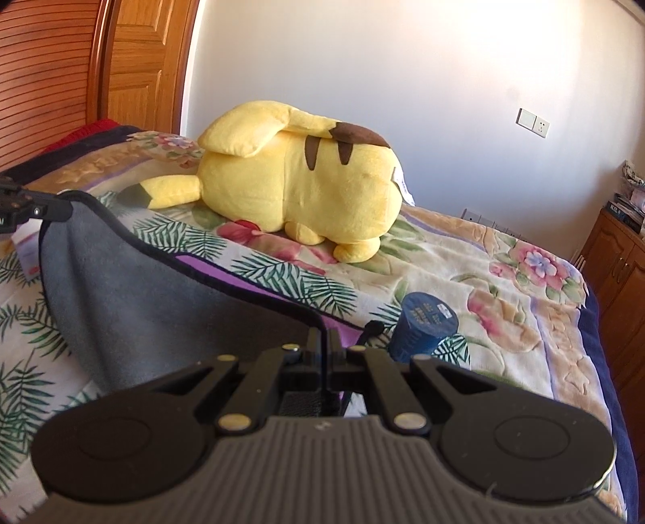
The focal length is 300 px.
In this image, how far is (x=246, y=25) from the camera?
1.183 meters

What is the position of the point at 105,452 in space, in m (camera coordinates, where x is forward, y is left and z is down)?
(0.037, 0.043, 0.036)

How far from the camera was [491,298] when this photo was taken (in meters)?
0.479

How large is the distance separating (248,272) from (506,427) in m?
0.362

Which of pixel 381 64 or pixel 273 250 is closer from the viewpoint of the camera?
pixel 273 250

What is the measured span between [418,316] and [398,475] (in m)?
0.260

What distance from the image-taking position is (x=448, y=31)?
0.944 m

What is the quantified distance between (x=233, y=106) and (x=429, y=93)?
1.050 metres

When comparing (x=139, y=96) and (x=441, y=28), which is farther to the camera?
(x=139, y=96)

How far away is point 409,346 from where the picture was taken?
0.291 metres

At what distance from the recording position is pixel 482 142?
115.5cm

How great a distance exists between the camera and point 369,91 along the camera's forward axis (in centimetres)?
121.8

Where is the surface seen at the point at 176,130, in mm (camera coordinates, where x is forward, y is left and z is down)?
(1546, 918, -835)

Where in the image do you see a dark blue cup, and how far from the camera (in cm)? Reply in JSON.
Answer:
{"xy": [423, 326], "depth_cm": 27.8}

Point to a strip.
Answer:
(242, 278)

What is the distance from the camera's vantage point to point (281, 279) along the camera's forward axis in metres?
0.386

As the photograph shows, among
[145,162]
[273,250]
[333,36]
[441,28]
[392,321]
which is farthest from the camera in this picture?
[333,36]

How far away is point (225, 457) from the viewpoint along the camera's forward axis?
0.145 feet

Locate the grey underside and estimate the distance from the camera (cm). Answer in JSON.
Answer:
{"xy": [161, 306], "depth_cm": 17.2}

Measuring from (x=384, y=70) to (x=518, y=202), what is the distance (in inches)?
35.31
